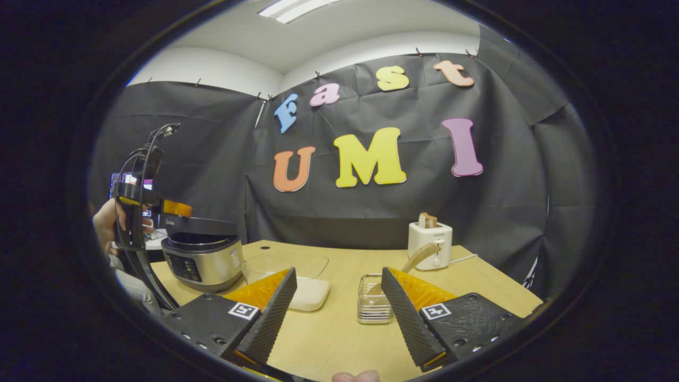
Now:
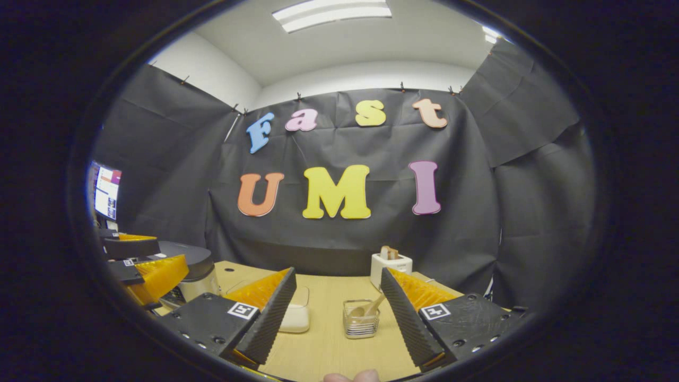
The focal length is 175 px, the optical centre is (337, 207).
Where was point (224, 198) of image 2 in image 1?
[260, 178]
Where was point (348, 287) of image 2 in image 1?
[384, 260]
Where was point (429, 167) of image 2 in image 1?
[464, 125]
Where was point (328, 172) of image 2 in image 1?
[357, 138]
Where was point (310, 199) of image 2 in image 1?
[342, 167]
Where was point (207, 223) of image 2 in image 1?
[246, 205]
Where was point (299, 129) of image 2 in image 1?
[324, 103]
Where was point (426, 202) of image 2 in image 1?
[466, 163]
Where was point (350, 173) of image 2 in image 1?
[381, 137]
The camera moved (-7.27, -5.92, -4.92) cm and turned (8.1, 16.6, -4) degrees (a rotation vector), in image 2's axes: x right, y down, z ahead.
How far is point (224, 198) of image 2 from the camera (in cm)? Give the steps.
Same point in image 1: (260, 178)
Lens distortion: too large to triangulate
Depth by eye ≈ 104.1 cm
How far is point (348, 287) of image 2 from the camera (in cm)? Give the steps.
Same point in image 1: (384, 260)
Lens distortion: too large to triangulate
Depth by eye ≈ 69.8 cm
